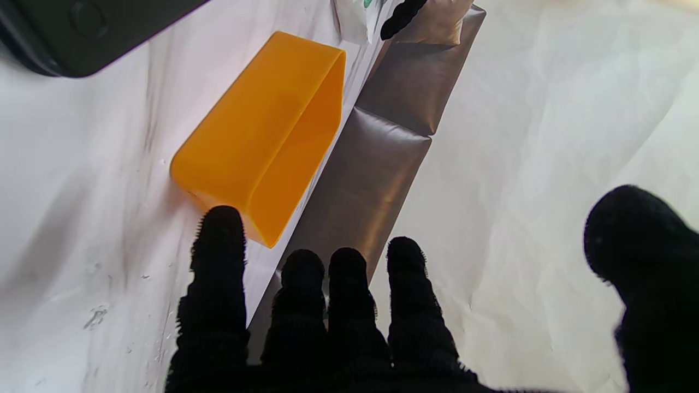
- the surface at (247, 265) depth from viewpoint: 42.5 cm.
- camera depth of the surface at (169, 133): 18.3 cm.
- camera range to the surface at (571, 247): 57.7 cm.
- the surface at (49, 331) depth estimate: 15.7 cm.
